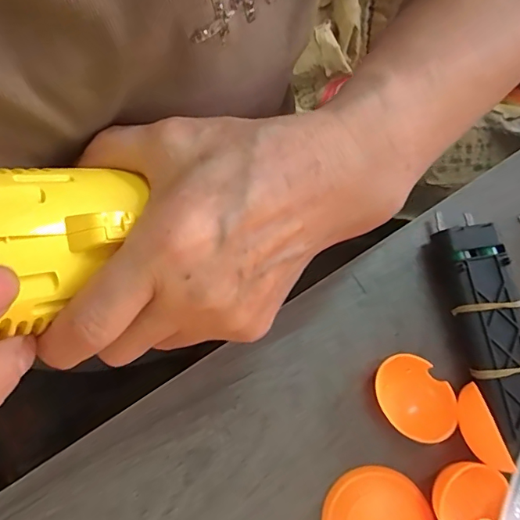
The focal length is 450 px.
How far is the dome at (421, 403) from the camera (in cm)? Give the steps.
Opposite edges: (414, 354), (415, 441)
True size ≈ 4.5 cm
Size in the image = sqrt((415 - 414)^2 + (441 - 354)^2) = 87 px
Depth = focal length * true size / size in the image = 450 * 4.5 / 87 = 23.3 cm
